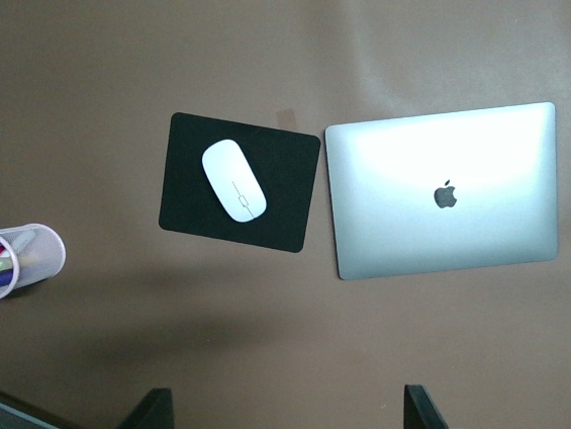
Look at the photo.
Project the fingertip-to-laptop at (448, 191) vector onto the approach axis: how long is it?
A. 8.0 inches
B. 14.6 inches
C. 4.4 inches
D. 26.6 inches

B.

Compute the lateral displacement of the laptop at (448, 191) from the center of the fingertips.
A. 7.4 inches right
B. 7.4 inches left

A.

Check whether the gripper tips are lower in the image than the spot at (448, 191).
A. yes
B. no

A.

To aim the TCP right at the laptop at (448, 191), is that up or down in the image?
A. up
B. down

A.

